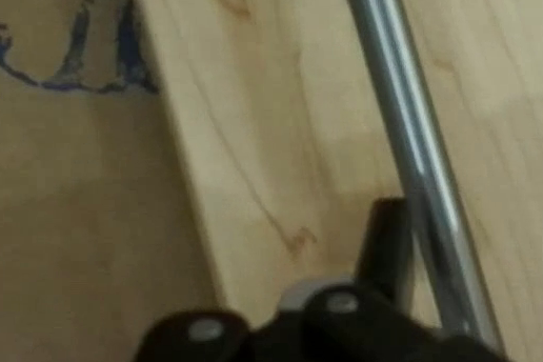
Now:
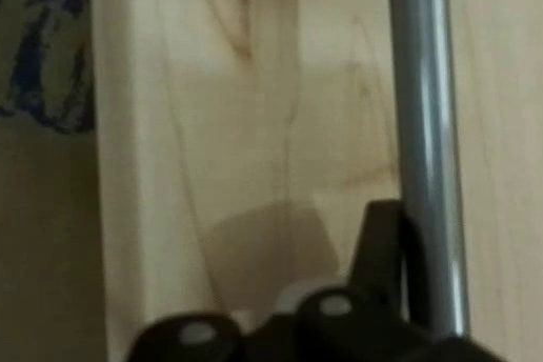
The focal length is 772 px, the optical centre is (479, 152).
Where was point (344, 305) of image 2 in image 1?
on the gripper
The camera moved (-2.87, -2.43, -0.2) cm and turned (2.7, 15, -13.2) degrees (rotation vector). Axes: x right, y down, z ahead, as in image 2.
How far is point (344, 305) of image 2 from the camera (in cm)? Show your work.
In image 1: it moves with the camera, so can't triangulate
Depth by eye ≈ 11.4 cm
